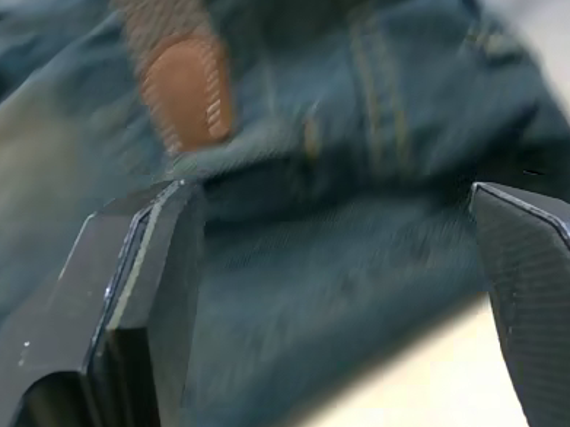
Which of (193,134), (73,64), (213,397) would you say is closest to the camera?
(213,397)

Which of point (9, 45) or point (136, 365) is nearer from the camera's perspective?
point (136, 365)

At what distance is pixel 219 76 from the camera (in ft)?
0.653

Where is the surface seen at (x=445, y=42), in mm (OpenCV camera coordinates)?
(55, -59, 194)

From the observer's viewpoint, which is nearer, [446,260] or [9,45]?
[446,260]

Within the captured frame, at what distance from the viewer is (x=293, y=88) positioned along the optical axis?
0.207m

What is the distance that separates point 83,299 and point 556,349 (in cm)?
5.6

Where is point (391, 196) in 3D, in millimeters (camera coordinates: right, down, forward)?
(34, -6, 185)

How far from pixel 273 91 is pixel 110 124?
85 millimetres

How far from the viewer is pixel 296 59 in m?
0.219

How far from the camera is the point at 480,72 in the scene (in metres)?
0.183

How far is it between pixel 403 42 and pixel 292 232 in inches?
3.10

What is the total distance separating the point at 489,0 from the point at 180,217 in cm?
21.1

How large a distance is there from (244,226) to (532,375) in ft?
0.422

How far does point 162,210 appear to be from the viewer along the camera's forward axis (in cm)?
7.6

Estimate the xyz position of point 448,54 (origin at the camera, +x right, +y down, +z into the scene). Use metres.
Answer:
(0.055, -0.054, 0.192)

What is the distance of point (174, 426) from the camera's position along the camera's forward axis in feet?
0.225

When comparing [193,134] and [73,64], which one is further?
[73,64]

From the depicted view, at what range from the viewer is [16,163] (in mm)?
256

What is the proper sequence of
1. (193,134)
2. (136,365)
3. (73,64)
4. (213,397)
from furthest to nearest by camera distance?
1. (73,64)
2. (193,134)
3. (213,397)
4. (136,365)

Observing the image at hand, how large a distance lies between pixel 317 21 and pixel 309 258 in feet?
0.336

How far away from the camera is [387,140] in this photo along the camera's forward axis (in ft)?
0.610

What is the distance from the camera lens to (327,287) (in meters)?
0.170
